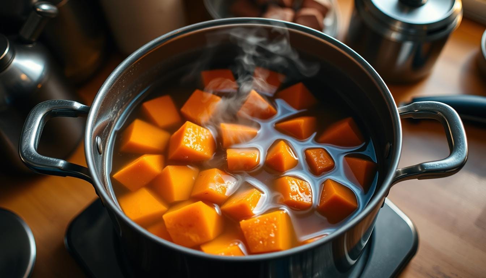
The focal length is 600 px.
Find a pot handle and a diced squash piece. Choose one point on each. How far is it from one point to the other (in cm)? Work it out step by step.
Pot handle: pixel (452, 140), depth ≈ 44.7 cm
Diced squash piece: pixel (193, 224), depth ≈ 48.3 cm
Offset across the image ≈ 20.7 cm
Depth offset = 48.3 - 44.7 = 3.6 cm
Distance = √(offset across the image² + depth offset²) = √(20.7² + 3.6²) = 21.0 cm
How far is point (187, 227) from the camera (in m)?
0.48
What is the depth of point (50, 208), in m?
0.61
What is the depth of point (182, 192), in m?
0.52
